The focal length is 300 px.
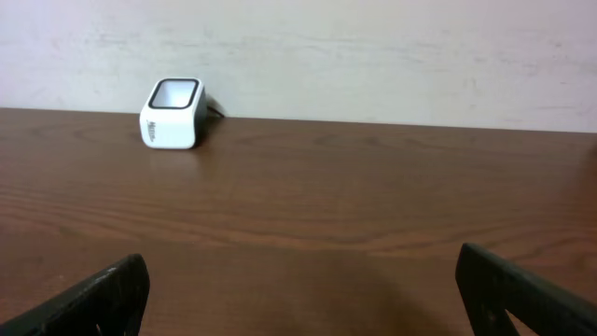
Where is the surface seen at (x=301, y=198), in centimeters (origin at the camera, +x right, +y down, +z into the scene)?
(0.8, 4.0, 38.6)

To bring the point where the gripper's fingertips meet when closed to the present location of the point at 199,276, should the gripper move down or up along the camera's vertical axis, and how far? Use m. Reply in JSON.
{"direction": "down", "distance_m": 0.069}

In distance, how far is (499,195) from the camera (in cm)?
39.7

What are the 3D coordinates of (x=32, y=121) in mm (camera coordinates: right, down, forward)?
(-503, -86, 572)

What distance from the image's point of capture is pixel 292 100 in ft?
1.89

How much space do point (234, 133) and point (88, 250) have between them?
0.967 feet

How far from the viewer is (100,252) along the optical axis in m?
0.31

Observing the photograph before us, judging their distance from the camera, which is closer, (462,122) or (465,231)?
(465,231)

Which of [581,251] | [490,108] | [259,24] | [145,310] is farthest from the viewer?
[490,108]

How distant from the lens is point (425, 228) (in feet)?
1.13

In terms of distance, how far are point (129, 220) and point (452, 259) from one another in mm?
354

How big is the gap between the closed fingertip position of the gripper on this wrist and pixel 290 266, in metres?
0.21

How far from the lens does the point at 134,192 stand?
39.1cm

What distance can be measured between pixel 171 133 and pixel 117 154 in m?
0.09

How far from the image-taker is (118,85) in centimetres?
58.9

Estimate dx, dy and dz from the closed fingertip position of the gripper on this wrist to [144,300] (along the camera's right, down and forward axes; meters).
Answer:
(-0.046, 0.005, -0.004)

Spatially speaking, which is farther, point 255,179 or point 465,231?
point 255,179

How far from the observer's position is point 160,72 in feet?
1.87

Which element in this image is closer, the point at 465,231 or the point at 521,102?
the point at 465,231

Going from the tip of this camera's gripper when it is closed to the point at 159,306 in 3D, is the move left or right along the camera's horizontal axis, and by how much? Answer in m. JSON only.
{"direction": "left", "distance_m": 0.116}

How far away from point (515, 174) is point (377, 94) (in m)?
0.25

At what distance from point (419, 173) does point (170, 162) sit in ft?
1.22

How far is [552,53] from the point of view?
19.70 inches

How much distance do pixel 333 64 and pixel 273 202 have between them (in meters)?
0.29

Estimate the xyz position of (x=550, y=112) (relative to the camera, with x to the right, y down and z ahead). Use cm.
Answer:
(46.8, -10.0, 55.0)

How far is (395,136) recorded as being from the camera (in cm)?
54.0

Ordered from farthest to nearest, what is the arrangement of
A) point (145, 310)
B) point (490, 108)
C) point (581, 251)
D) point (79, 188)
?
1. point (490, 108)
2. point (79, 188)
3. point (581, 251)
4. point (145, 310)
